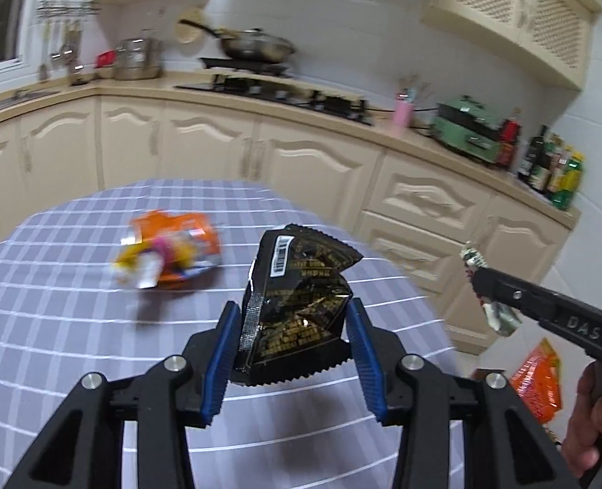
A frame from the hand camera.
In this image, the depth of pixel 201,437 is roughly 15.8 cm.
In the real scene, the crumpled black wrapper at 297,301 and the bench at 54,343 are separated by 22.7 cm, point to point.
In the depth comparison of the bench at 54,343 and the crumpled black wrapper at 297,301, the closer one is the crumpled black wrapper.
